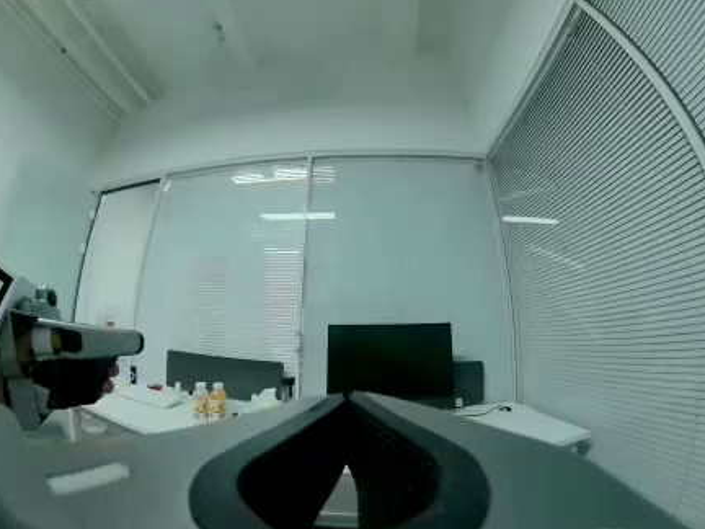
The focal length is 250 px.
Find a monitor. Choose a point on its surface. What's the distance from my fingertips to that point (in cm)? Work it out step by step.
Where the fingertips would meet: pixel (338, 394), depth ~ 10.7 cm
Monitor: pixel (390, 360), depth ~ 115.5 cm
Forward = object depth - fingertip depth = 115.5 - 10.7 = 104.8 cm
Right of the fingertips ~ 18.8 cm
Down from the fingertips ~ 34.4 cm
Distance = sqrt(forward**2 + right**2 + down**2) = sqrt(104.8**2 + 18.8**2 + 34.4**2) = 111.9 cm
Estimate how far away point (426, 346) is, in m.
1.15
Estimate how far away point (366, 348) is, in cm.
118.2
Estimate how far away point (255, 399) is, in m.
1.22
